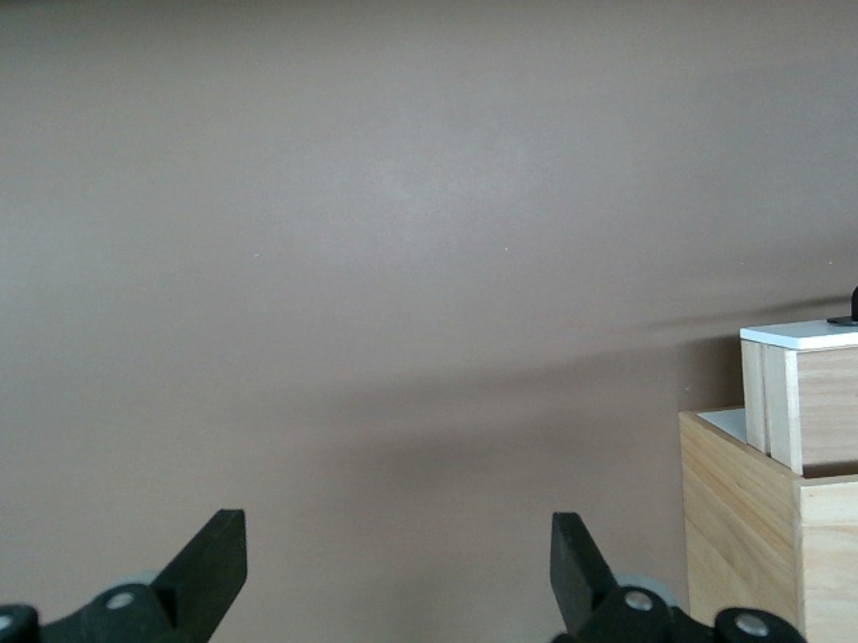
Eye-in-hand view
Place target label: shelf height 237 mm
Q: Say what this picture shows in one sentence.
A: A robot gripper's black fingers are in front of a bare wall, with a stepped wooden unit at the right edge.
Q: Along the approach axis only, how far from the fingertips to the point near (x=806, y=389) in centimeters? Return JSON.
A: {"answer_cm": 23.2}
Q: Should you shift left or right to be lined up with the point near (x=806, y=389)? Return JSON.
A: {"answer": "right"}
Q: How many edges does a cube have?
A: A cube has twelve edges.
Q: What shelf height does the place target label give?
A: 237 mm
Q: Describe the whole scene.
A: A plain grey-brown wall fills most of the view, with soft shadows falling across it. On the right are light wooden box-like pieces, the upper one with a white top and part of a black object on it. Two black gripper fingers reach in from the bottom edge.
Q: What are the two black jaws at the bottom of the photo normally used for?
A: Gripping and holding objects
